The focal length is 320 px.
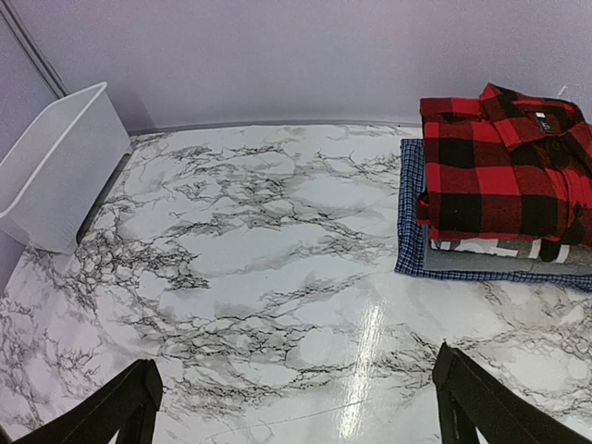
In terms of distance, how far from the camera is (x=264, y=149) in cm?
53.6

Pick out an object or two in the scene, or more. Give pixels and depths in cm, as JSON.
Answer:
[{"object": "red-and-black plaid shirt", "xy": [499, 166], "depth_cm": 25.9}, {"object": "white bin", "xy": [55, 175], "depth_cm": 44.2}]

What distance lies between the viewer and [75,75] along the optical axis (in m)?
0.615

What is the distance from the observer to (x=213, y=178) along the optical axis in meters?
0.525

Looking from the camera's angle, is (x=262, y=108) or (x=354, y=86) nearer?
(x=354, y=86)

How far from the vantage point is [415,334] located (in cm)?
30.6

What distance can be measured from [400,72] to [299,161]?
215 millimetres

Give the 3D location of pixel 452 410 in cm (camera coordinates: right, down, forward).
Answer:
(5.2, 6.0, 7.9)

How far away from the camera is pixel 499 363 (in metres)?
0.259

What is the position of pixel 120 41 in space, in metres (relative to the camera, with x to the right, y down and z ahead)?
(-0.338, -0.359, 0.512)

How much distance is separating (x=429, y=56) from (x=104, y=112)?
591 millimetres

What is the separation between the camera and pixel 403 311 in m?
0.324

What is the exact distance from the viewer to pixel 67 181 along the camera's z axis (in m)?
0.474

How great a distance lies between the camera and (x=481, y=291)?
309 millimetres

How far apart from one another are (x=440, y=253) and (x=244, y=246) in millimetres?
249

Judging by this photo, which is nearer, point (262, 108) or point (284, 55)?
point (284, 55)

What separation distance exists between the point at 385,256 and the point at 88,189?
1.763 ft
